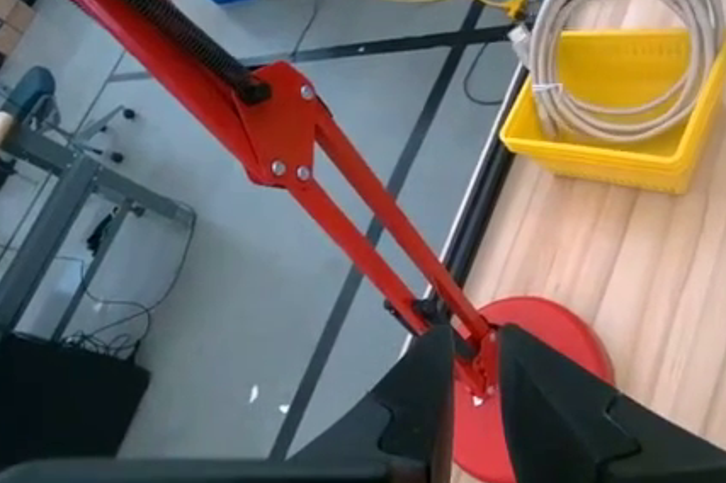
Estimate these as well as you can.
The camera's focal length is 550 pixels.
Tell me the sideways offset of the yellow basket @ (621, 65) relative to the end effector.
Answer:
149 mm right
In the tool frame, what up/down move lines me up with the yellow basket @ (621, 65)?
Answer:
51 mm up
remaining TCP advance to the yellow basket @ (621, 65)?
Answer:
388 mm
